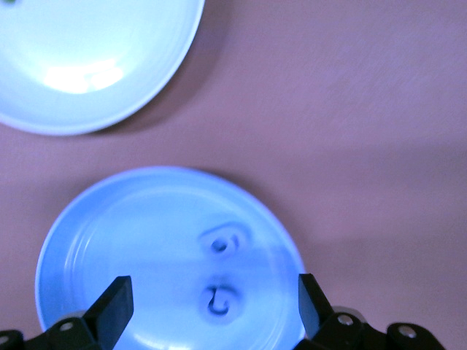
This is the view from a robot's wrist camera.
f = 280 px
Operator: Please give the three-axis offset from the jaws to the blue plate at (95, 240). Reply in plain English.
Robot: Roughly 94 millimeters to the left, 5 millimeters up and 50 millimeters forward.
